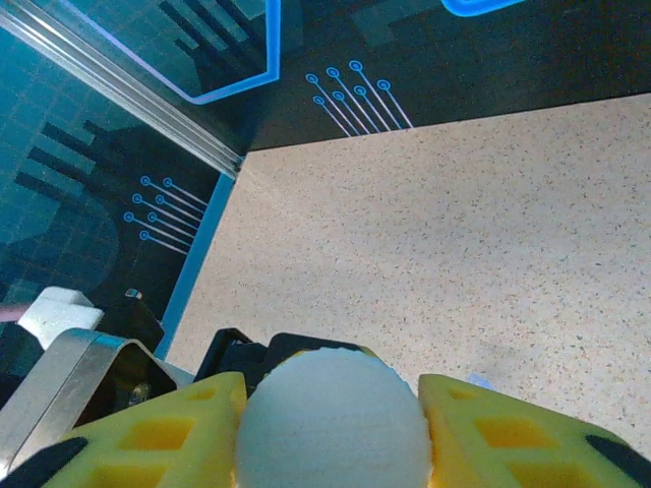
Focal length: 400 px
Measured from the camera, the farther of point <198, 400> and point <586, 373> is point <586, 373>.
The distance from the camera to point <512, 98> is 45 cm.
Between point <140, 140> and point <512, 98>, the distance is 61 cm.
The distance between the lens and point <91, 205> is 66 cm.
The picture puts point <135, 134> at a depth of 71 cm.
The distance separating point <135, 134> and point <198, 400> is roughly 74 cm.
